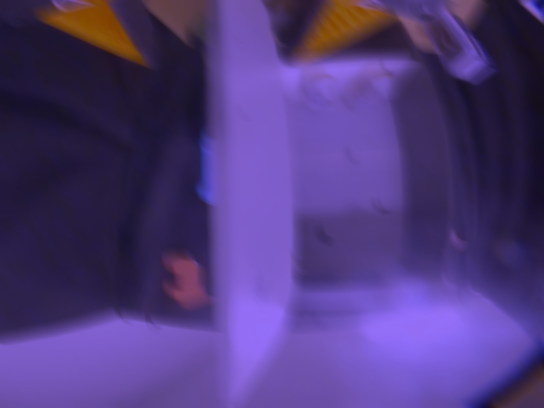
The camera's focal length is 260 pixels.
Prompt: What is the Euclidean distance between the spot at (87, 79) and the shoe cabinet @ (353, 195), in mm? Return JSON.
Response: {"answer_mm": 1097}

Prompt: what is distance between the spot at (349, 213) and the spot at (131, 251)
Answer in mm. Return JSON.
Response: {"answer_mm": 878}

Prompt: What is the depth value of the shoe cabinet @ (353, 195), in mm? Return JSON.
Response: {"answer_mm": 790}

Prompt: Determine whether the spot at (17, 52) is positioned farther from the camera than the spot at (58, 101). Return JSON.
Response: {"answer": false}

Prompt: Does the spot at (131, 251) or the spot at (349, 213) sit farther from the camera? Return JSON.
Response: {"answer": "spot at (131, 251)"}

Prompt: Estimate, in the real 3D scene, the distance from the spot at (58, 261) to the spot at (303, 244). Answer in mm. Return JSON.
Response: {"answer_mm": 859}

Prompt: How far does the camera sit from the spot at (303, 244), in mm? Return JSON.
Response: {"answer_mm": 828}

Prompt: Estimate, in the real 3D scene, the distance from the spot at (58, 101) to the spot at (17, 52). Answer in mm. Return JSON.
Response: {"answer_mm": 279}

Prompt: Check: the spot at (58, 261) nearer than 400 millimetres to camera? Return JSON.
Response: {"answer": false}

